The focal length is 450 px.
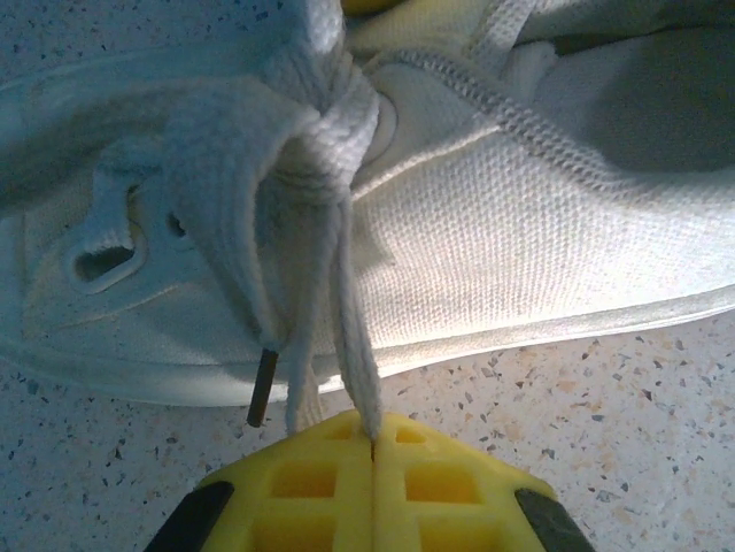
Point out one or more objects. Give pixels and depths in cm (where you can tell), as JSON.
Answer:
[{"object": "laces", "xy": [345, 299]}, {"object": "knot", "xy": [333, 115], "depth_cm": 6.1}]

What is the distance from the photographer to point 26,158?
0.104 meters

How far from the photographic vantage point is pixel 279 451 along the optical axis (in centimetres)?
7.3

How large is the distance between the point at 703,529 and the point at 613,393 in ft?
0.131

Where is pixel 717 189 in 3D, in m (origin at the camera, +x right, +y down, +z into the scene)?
(0.048, -0.012, 0.061)

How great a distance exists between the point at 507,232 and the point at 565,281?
1.6 cm

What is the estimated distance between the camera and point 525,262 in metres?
0.071

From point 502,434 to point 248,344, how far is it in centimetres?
7.8

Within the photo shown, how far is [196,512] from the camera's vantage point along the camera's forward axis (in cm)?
5.7

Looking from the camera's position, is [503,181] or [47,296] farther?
[47,296]

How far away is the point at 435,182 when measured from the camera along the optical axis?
2.48 inches

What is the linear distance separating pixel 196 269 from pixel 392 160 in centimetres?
5.3

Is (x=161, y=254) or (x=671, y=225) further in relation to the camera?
(x=161, y=254)

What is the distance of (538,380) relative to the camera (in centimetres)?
13.0

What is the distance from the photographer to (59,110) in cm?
10.5

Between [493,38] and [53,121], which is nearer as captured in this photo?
[493,38]

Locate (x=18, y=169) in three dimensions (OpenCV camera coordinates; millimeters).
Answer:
(-82, -25, 104)

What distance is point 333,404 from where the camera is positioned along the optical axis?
137 mm
